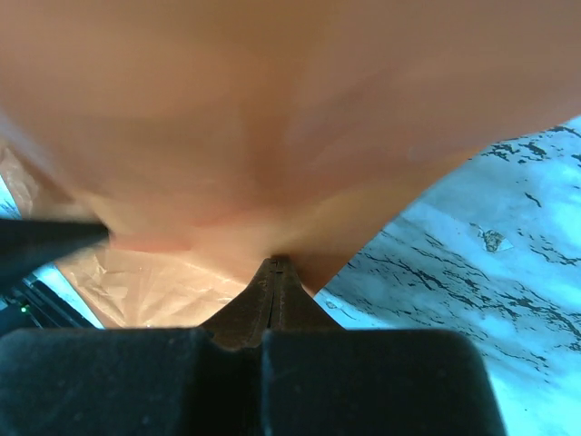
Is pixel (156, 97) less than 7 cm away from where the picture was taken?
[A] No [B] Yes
[A]
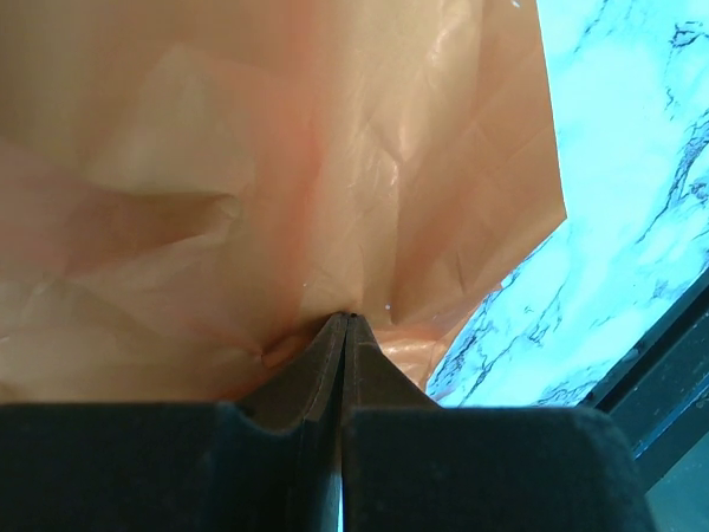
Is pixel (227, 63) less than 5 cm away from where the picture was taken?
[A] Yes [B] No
[B]
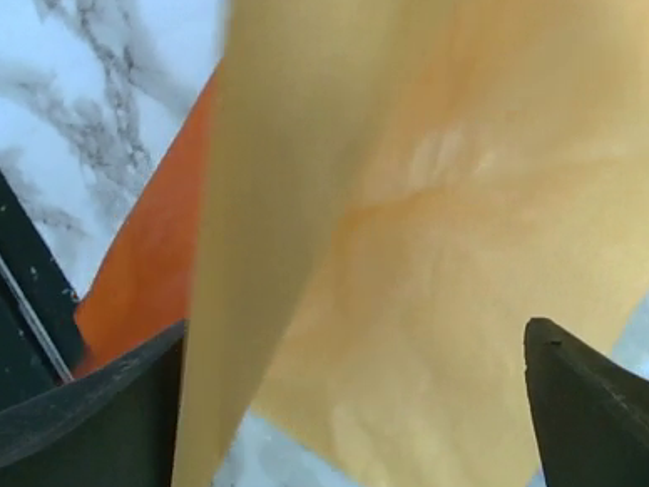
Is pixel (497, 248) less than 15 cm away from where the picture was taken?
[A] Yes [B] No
[B]
